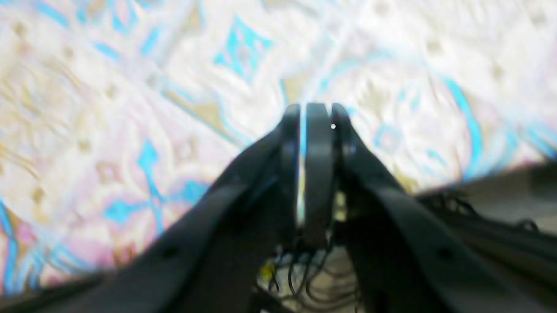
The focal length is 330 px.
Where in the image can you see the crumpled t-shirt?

crumpled t-shirt not found

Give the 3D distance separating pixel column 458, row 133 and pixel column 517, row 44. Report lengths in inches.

2.1 in

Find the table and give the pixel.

column 100, row 44

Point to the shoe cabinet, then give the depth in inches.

shoe cabinet not found

